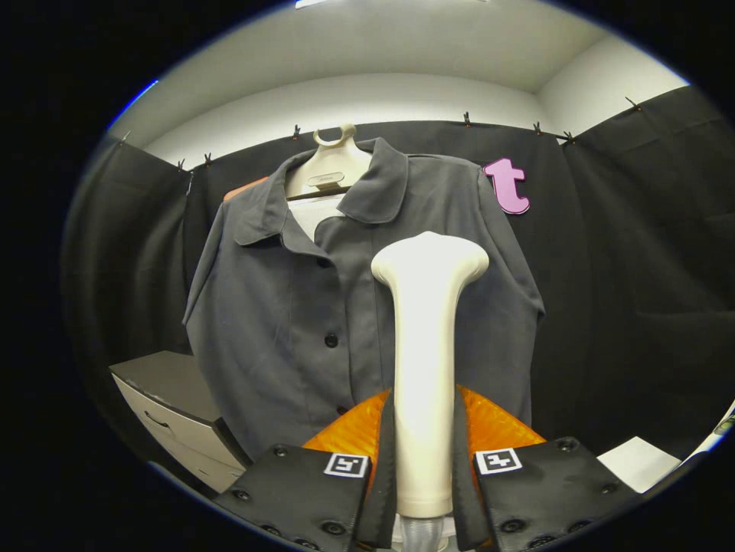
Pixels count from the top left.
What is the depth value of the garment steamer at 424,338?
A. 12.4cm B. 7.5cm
A. 12.4cm
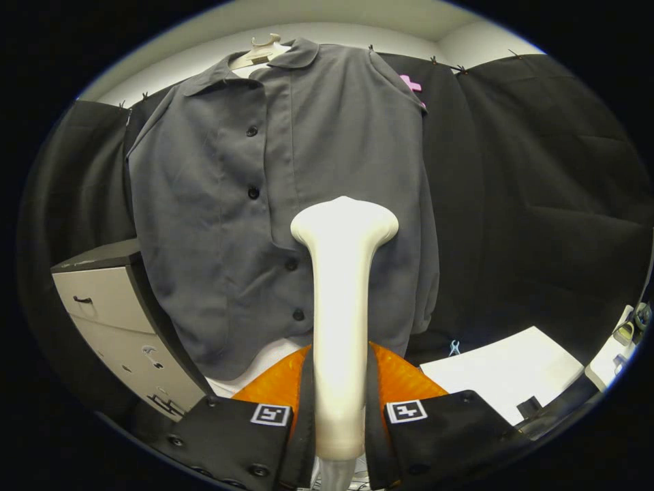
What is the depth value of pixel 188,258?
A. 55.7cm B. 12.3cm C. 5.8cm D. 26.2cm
D. 26.2cm
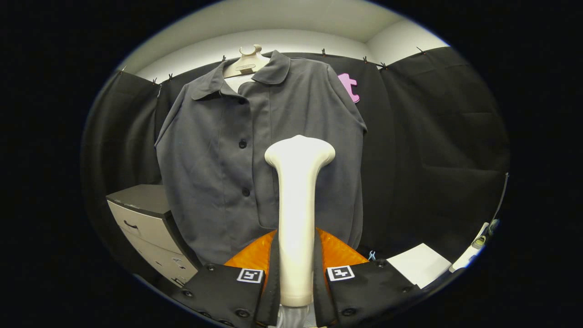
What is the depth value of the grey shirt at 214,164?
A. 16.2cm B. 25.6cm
B. 25.6cm
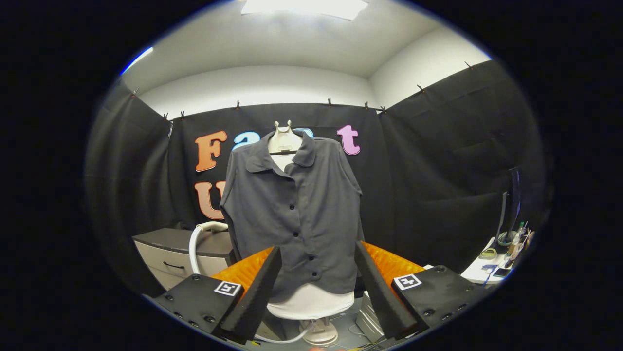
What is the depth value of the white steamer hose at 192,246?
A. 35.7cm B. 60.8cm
A. 35.7cm
